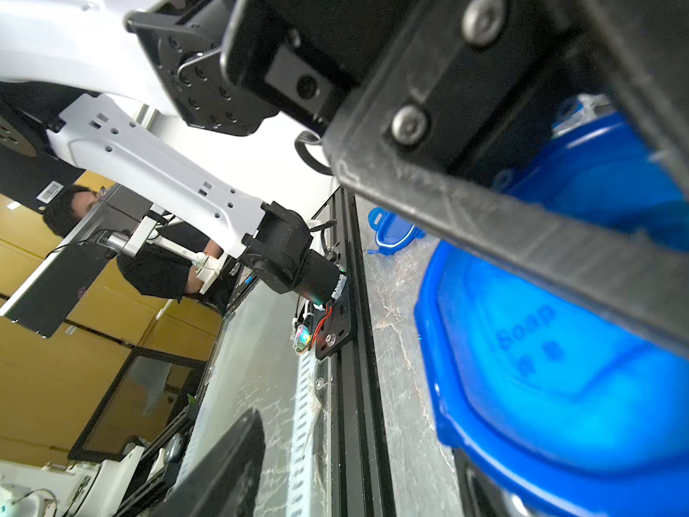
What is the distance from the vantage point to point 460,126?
63mm

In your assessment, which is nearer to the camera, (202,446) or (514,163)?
(514,163)

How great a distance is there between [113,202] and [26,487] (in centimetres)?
57.1

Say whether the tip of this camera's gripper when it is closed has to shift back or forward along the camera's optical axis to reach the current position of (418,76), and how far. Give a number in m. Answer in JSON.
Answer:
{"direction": "back", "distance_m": 0.038}

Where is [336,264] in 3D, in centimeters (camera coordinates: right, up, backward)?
(-1.2, -0.9, -46.4)

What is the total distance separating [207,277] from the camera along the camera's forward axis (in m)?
1.320

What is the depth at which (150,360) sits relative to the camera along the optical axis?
1.453 meters

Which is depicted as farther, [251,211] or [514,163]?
[251,211]

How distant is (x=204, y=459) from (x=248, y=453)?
0.014 meters

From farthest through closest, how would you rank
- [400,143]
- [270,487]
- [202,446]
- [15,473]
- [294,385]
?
[15,473] → [202,446] → [294,385] → [270,487] → [400,143]

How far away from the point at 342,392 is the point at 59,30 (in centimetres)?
34.4

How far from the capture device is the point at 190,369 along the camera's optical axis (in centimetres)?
152.2

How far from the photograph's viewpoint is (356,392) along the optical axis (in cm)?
30.0

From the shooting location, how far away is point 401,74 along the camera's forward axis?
0.192 feet

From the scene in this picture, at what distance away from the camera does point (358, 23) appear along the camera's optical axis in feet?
0.201

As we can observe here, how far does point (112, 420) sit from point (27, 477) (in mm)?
803

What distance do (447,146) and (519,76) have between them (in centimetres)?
1.9

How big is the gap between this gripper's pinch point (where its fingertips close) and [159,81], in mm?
201

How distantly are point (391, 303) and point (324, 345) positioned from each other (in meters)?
0.107

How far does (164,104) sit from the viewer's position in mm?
187

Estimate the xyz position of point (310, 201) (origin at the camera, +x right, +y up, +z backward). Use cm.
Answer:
(-8.3, 13.1, -71.7)

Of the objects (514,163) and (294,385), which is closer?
(514,163)

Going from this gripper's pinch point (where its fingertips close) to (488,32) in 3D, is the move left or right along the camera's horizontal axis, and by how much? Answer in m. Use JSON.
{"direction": "right", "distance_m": 0.023}

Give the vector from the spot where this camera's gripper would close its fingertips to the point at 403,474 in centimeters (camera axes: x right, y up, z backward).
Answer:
(4.1, -10.4, -12.5)

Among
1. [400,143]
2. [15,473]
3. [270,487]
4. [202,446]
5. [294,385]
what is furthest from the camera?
[15,473]

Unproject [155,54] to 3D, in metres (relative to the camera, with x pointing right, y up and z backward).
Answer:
(-0.102, 0.103, -0.161)

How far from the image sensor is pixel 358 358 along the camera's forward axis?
32.9cm
